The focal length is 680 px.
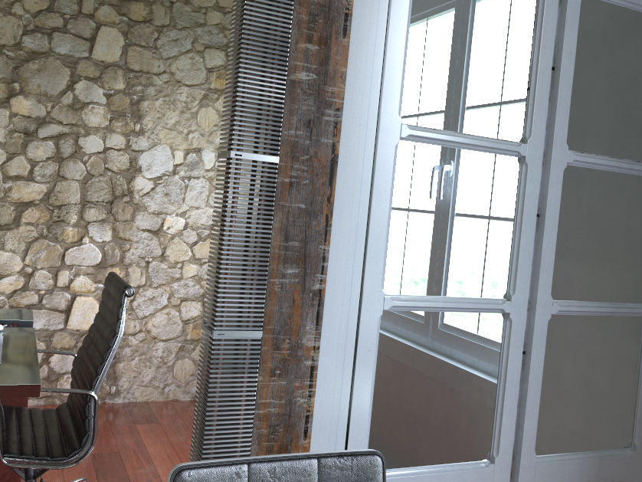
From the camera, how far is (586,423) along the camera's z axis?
6.68 feet

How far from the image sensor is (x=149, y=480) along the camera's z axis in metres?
3.29

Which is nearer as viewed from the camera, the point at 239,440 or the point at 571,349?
the point at 239,440

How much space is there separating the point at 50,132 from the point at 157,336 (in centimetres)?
144

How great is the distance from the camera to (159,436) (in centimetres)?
388

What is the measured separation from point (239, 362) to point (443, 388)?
589 millimetres

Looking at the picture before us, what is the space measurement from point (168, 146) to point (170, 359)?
4.56 feet

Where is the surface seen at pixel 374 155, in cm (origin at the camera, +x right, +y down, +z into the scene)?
(13, -21, 165)

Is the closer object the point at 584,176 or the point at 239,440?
the point at 239,440

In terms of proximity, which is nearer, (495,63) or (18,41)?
(495,63)

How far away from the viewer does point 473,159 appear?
1.79 m

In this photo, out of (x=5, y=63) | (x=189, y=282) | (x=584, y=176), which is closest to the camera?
(x=584, y=176)

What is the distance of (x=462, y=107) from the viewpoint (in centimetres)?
176

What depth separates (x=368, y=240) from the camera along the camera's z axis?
1.66m

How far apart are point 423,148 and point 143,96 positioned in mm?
2986

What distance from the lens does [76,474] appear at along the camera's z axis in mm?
3282

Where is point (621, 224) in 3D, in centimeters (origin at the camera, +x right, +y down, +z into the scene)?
(91, -5, 203)

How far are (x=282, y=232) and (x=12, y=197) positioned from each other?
9.94 ft

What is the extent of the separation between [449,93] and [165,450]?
2717 millimetres

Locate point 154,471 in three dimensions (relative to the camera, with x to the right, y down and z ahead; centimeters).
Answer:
(-82, 113, 340)

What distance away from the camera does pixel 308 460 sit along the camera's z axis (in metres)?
1.31

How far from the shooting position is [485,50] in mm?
1771

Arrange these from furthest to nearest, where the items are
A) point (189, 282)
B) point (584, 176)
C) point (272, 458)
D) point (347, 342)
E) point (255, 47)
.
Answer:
point (189, 282) > point (584, 176) > point (347, 342) > point (255, 47) > point (272, 458)
